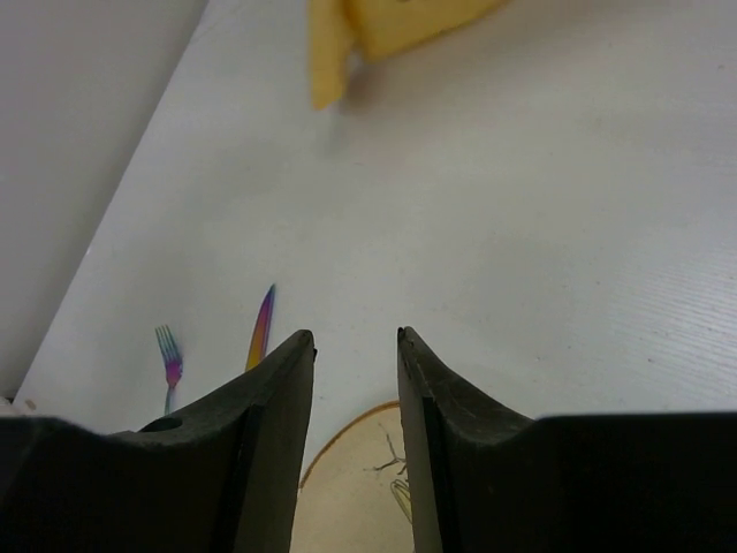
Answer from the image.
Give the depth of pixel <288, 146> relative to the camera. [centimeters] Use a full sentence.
The range from the camera to pixel <288, 146> is 48.2 cm.
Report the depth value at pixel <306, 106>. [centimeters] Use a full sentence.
The distance between the lens and pixel <306, 106> is 48.6 cm.
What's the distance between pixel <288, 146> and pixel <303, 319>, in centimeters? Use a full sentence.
The real-world distance between pixel <288, 146> and pixel <303, 319> is approximately 19.4 cm.
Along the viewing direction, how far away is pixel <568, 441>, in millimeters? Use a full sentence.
Pixel <568, 441> is at a depth of 32 mm.
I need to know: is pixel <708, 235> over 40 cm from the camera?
No
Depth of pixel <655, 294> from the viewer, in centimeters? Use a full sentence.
Along the camera's viewing axis, pixel <655, 294> is 27.7 cm out.
